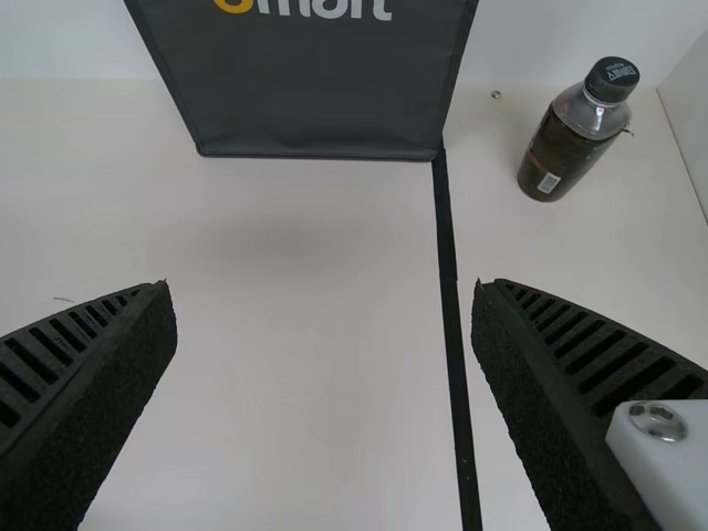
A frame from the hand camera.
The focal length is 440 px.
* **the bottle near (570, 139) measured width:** 3 inches
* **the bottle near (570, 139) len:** 7 inches
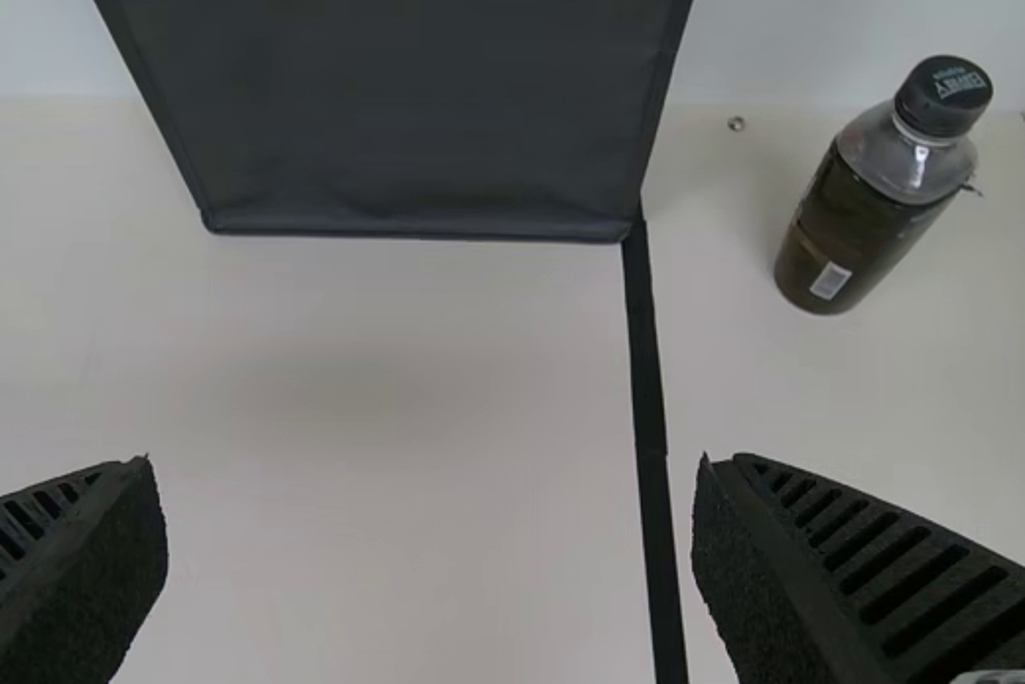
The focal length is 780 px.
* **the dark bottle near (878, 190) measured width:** 3 inches
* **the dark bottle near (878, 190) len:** 7 inches
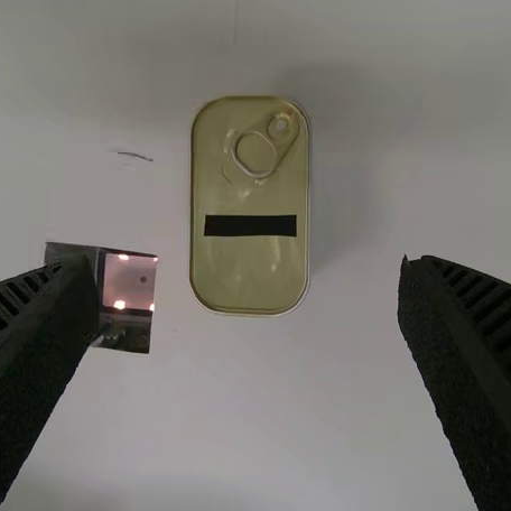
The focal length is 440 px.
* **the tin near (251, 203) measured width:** 2 inches
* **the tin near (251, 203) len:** 4 inches
